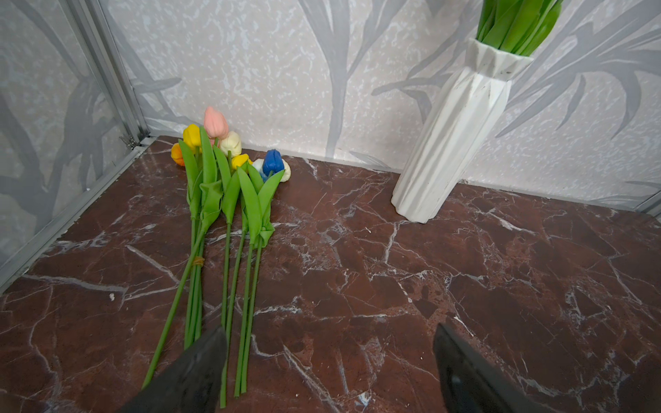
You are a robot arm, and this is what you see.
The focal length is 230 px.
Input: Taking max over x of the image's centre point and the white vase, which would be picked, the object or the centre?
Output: the object
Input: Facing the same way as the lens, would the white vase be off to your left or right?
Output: right
